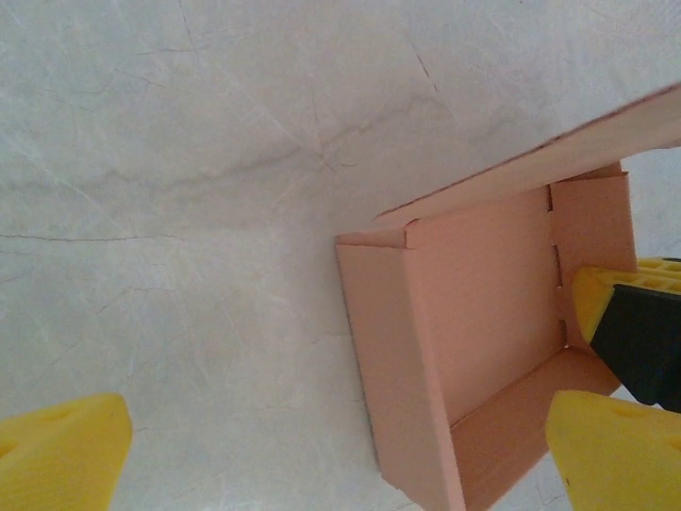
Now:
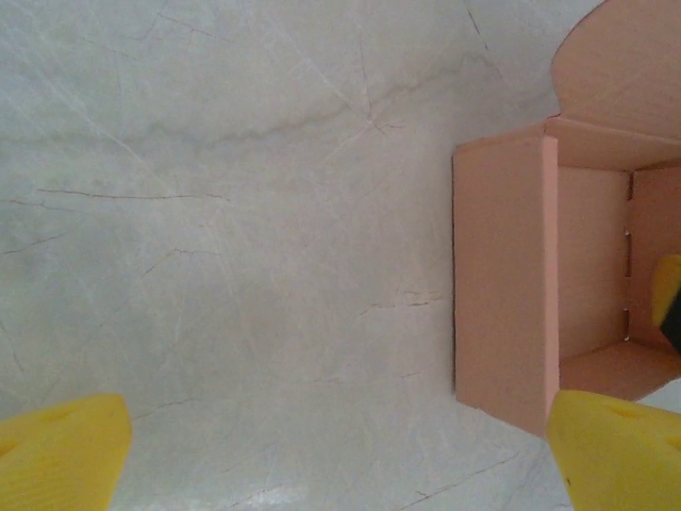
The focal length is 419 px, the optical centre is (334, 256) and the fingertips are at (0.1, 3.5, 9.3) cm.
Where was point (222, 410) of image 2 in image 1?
[176, 438]
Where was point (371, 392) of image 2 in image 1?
[324, 416]
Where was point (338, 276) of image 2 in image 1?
[290, 307]
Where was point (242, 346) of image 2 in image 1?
[195, 377]
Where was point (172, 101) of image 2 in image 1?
[128, 149]
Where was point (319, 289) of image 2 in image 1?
[272, 320]
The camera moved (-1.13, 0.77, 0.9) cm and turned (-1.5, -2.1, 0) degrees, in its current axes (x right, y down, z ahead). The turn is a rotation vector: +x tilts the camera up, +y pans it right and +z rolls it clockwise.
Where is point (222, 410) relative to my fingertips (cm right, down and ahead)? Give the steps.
Same point in image 1: (176, 438)
Lens distortion: small
Corrected for the turn = (176, 438) rotated by (1.5, 2.1, 0) degrees = (195, 423)
Shift in x = 195 − 222 = -27 px
Pixels from centre = 195 − 334 = -139 px
Depth = (focal length × move right − pixels from centre × move ahead) ÷ shift = (419 × (-1.13) − (-139) × 0.9) ÷ (-27) = (-473.47 − (-125.1)) ÷ (-27) = -348.37 ÷ (-27) = 12.9 cm
Right of the camera = (x − centre x) × depth ÷ focal length = (222 − 334) × 12.9 ÷ 419 = -3.4 cm
Down from the camera = (y − centre y) × depth ÷ focal length = (410 − 256) × 12.9 ÷ 419 = 4.7 cm
From the fingertips = (right, down, depth) − fingertips = (-3.4, 4.7, 12.9) − (0.1, 3.5, 9.3) = (-3.5, 1.2, 3.6) cm
Is that point where the fingertips would close? no
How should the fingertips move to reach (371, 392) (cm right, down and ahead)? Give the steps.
Same point in image 1: (324, 416)
Lens distortion: small
Corrected for the turn = (324, 416) rotated by (1.5, 2.1, 0) degrees = (339, 404)
Shift in x = 339 − 371 = -32 px
Pixels from centre = 339 − 334 = 5 px
Depth = (focal length × move right − pixels from centre × move ahead) ÷ shift = (419 × (-1.13) − 5 × 0.9) ÷ (-32) = (-473.47 − 4.5) ÷ (-32) = -477.97 ÷ (-32) = 14.9 cm
Right of the camera = (x − centre x) × depth ÷ focal length = (371 − 334) × 14.9 ÷ 419 = 1.3 cm
Down from the camera = (y − centre y) × depth ÷ focal length = (392 − 256) × 14.9 ÷ 419 = 4.8 cm
From the fingertips = (right, down, depth) − fingertips = (1.3, 4.8, 14.9) − (0.1, 3.5, 9.3) = (1.2, 1.3, 5.6) cm
Is that point where the fingertips would close? no
